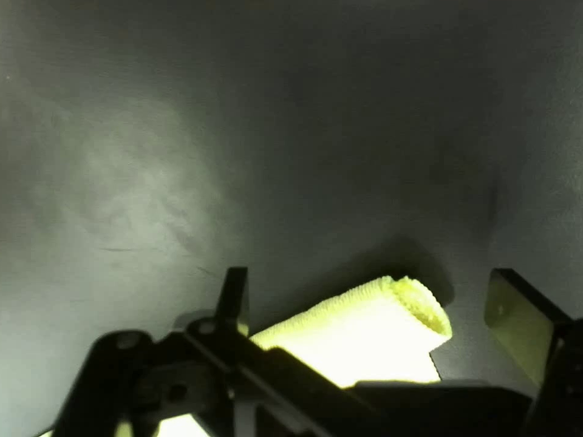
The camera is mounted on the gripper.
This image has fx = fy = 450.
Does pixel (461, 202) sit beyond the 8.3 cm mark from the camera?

Yes

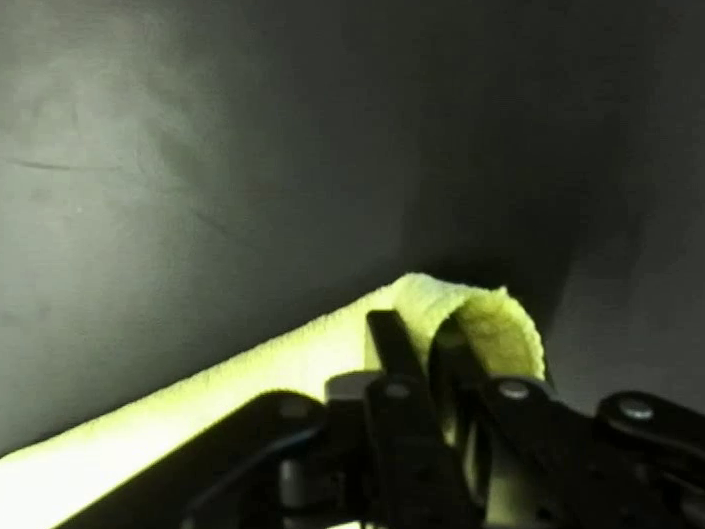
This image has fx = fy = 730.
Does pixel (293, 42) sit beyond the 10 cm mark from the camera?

Yes

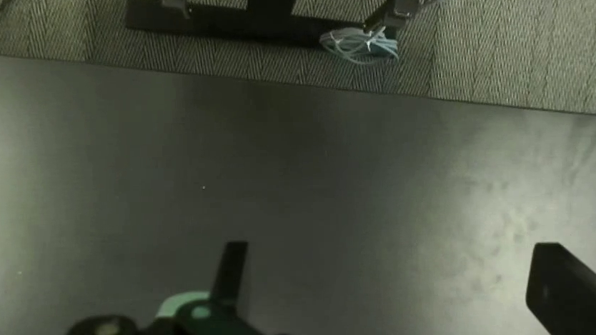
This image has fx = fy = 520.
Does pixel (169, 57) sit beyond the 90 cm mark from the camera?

Yes

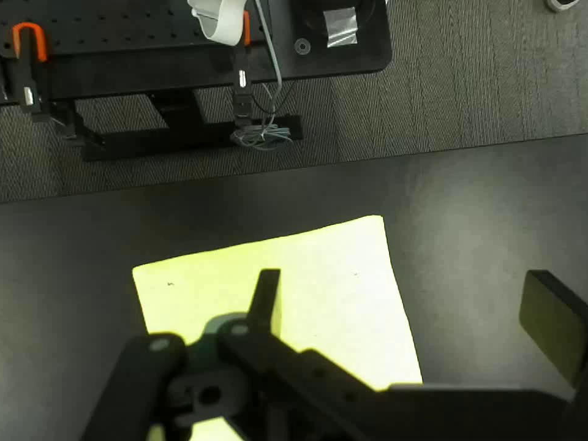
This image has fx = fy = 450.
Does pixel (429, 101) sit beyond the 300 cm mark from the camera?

No

